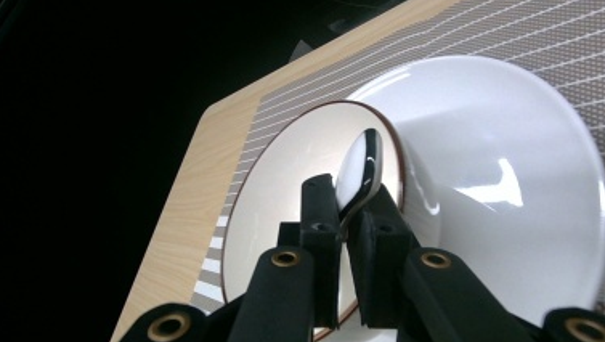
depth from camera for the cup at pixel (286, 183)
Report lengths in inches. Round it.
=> approximately 7 inches
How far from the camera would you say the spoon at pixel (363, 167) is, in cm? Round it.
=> approximately 9 centimetres
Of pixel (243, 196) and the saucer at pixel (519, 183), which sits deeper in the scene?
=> pixel (243, 196)
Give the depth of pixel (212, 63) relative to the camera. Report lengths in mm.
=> approximately 1230 millimetres
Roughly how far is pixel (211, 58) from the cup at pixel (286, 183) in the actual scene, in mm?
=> approximately 1159 millimetres
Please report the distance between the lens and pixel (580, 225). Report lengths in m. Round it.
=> approximately 0.13 metres
